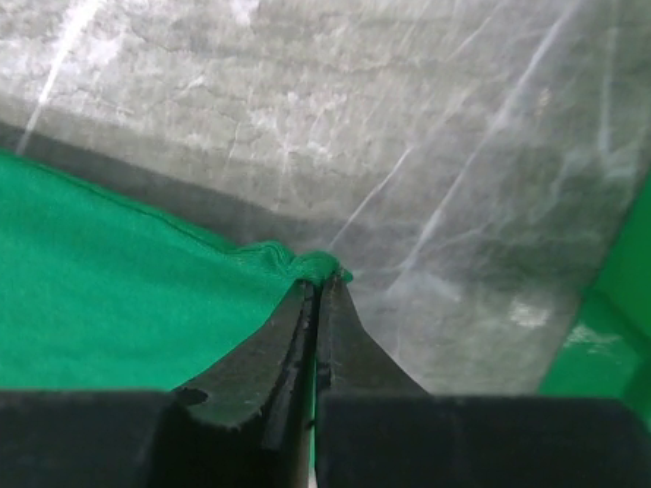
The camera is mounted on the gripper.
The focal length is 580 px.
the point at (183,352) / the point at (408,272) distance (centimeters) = 7.7
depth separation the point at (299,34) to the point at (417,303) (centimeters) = 3.4
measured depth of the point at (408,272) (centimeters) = 18.3
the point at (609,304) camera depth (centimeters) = 17.0
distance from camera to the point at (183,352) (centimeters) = 18.8
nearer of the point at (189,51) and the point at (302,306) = point at (302,306)
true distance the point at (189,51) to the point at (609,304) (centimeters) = 14.2
